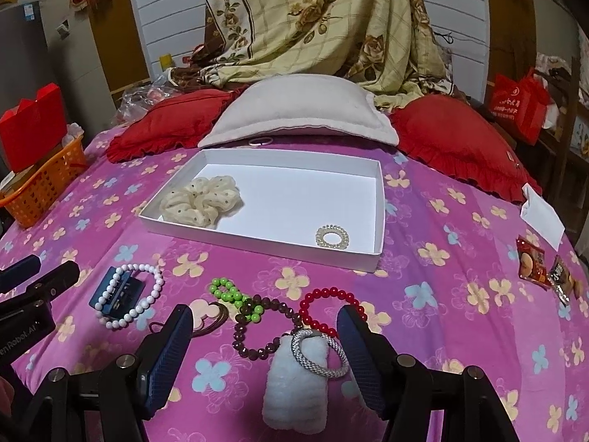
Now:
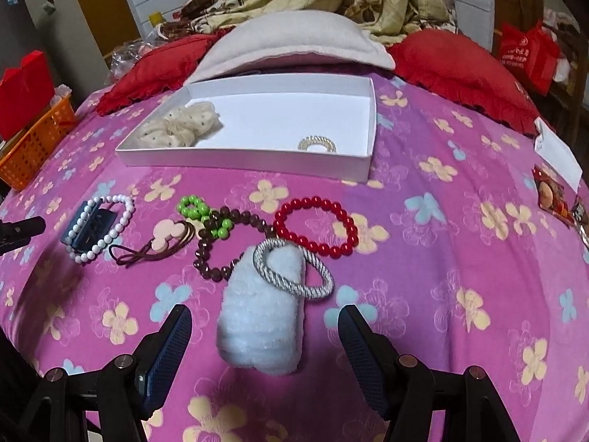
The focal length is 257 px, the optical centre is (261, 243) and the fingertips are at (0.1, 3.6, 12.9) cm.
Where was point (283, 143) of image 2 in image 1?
[301, 229]
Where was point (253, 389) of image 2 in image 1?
out of view
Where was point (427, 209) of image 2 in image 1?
[423, 297]
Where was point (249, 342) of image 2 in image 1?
[290, 412]
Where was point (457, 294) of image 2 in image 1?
[443, 365]
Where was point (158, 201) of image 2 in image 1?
[188, 278]
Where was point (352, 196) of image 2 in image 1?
[362, 286]
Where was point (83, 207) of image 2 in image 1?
[111, 273]
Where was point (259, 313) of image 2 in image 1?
[298, 391]
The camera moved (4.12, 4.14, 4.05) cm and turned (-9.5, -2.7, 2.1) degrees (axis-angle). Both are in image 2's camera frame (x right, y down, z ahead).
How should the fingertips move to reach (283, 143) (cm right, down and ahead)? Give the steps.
Match in image 1: (301, 229)
Lens distortion: too large to triangulate
Depth by eye ≈ 28.3 cm
Right of the camera ≈ 2.6 cm
Down from the camera ≈ -11.7 cm
From the fingertips = (right, down, depth) - fingertips = (2.6, -11.7, 28.3) - (0.1, 3.6, 12.9) = (2.5, -15.3, 15.4) cm
Between the fingers? no
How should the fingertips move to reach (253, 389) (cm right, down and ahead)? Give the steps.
Match in image 1: out of view, so can't triangulate
Depth by eye ≈ 14.9 cm
Right of the camera ≈ -0.5 cm
Down from the camera ≈ 9.5 cm
From the fingertips = (right, down, depth) - fingertips = (-0.5, 9.5, 14.9) - (0.1, 3.6, 12.9) = (-0.6, 5.9, 2.0) cm
Between the fingers? no
